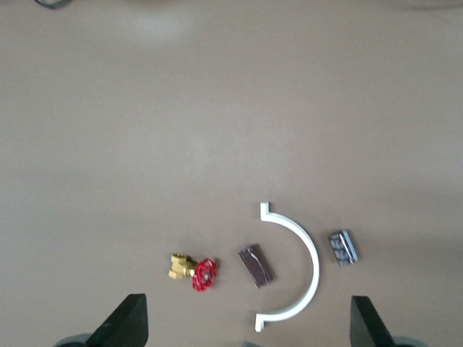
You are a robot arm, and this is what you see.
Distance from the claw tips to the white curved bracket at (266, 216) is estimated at 0.36 m.
